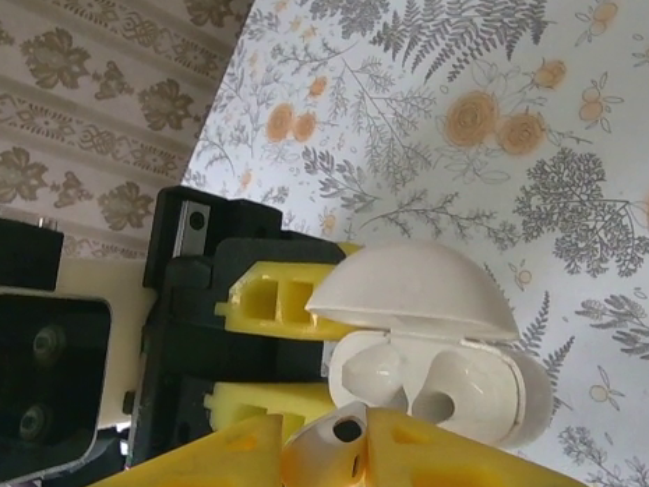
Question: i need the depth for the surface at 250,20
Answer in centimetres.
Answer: Around 61.3 centimetres.

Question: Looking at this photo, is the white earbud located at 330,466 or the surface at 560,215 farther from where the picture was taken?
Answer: It would be the surface at 560,215.

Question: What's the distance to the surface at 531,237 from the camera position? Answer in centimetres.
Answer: Depth: 32.2 centimetres.

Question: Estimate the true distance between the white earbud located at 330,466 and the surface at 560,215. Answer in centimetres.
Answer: I get 26.8 centimetres.

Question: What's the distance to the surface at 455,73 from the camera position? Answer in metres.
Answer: About 0.388 metres from the camera.

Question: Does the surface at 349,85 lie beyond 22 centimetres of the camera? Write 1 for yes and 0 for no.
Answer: 1

